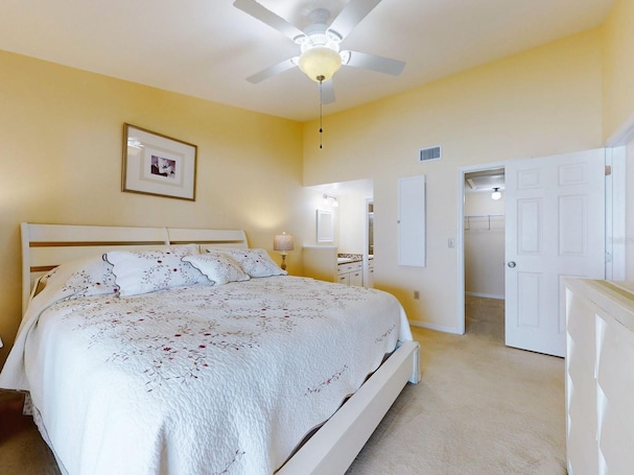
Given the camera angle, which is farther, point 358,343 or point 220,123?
point 220,123

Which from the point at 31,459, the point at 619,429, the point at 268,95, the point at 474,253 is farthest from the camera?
the point at 474,253

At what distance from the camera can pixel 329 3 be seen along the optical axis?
6.81 ft

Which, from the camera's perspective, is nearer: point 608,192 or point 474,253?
point 608,192

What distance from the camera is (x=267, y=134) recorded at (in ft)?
13.4

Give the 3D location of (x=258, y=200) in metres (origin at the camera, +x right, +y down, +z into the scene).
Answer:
(-0.83, -0.52, 3.94)

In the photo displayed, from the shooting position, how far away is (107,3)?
1897 millimetres

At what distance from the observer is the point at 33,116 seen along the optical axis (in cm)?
217

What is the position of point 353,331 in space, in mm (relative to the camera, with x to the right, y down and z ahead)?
(201, 521, 1540)

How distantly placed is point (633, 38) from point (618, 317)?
7.93 feet

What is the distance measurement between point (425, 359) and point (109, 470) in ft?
8.50

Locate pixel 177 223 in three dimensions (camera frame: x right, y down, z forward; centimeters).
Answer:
(-155, -15, 305)

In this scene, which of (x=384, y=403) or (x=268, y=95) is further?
(x=268, y=95)

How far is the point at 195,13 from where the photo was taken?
2055mm

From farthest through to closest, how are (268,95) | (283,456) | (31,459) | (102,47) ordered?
1. (268,95)
2. (102,47)
3. (31,459)
4. (283,456)

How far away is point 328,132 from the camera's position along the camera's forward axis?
4433mm

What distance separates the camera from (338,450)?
1.18 metres

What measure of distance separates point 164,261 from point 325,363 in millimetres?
1643

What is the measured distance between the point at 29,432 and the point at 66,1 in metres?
2.76

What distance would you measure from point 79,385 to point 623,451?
1.60 metres

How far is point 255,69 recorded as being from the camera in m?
2.81

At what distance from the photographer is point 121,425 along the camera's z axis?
2.40ft

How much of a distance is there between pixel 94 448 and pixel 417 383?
2.11 meters
